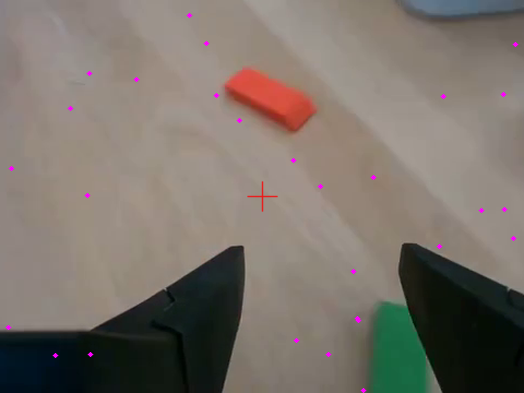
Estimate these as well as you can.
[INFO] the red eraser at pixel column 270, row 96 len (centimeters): 4.8
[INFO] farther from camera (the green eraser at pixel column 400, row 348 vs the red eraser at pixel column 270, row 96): red eraser
